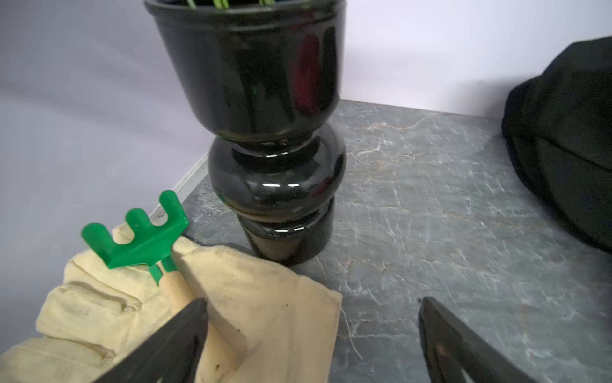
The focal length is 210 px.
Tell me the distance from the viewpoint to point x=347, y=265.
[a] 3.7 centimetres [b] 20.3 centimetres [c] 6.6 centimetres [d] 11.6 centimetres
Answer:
[b]
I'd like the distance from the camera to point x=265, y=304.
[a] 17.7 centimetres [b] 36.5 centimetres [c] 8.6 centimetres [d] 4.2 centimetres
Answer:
[a]
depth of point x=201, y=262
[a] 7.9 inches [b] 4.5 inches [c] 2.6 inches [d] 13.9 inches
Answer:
[a]
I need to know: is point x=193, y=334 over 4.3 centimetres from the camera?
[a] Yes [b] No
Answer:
[a]
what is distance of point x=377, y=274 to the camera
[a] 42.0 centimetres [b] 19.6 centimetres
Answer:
[b]
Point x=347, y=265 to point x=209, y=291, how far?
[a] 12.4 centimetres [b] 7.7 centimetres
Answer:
[a]
